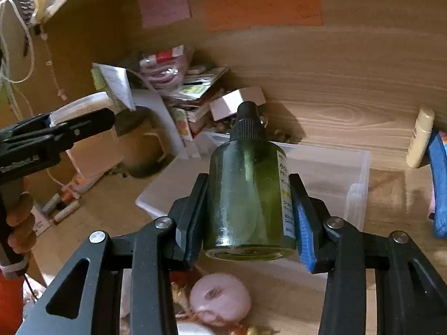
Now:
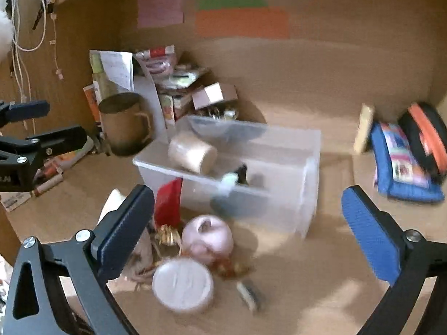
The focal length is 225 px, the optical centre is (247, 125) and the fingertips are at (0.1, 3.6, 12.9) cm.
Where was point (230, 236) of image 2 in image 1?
[244, 298]
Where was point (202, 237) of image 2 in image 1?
[210, 304]
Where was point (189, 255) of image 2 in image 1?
[197, 321]
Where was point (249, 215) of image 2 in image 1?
[277, 261]
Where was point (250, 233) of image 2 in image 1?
[276, 287]
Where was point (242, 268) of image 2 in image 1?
[257, 332]
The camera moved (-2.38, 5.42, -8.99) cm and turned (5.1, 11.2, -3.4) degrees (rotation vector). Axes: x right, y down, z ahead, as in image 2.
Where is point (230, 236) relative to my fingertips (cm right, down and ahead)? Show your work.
Match in image 1: (244, 298)
Lens distortion: too large to triangulate
Depth by eye ≈ 23.9 cm
Right of the camera ≈ -2.0 cm
Down from the camera ≈ 12.9 cm
From the fingertips = (right, down, depth) - fingertips = (-2.0, 12.9, 23.9) - (0.1, 3.6, 12.9) = (-2.1, 9.3, 11.0) cm
If I closed now, would that point be between the fingertips? no
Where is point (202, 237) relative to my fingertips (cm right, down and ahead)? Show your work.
Match in image 1: (210, 304)
Lens distortion: too large to triangulate
Depth by eye ≈ 22.5 cm
Right of the camera ≈ -5.0 cm
Down from the camera ≈ 12.5 cm
From the fingertips = (right, down, depth) - fingertips = (-5.0, 12.5, 22.5) - (0.1, 3.6, 12.9) = (-5.1, 8.9, 9.6) cm
If I closed now, would that point be between the fingertips? no
